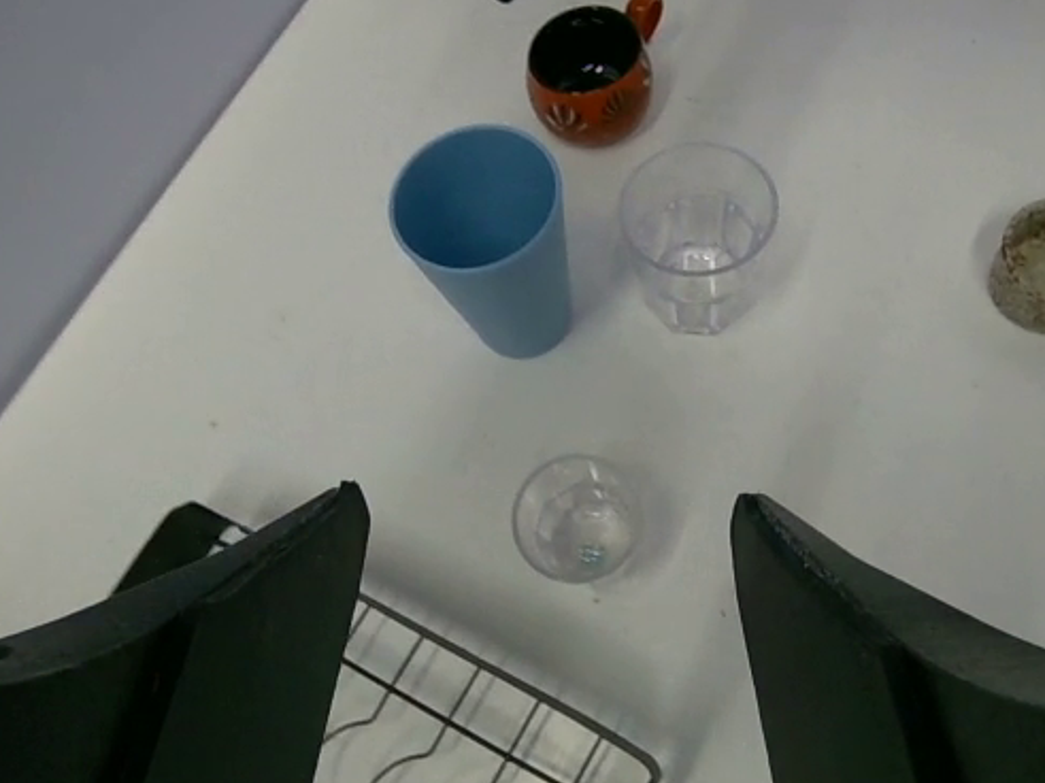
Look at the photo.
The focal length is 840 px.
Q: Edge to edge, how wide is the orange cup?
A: Best guess: 8.2 cm.
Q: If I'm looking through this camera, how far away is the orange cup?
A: Roughly 56.2 cm from the viewpoint.
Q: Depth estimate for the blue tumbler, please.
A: Its depth is about 45.9 cm.
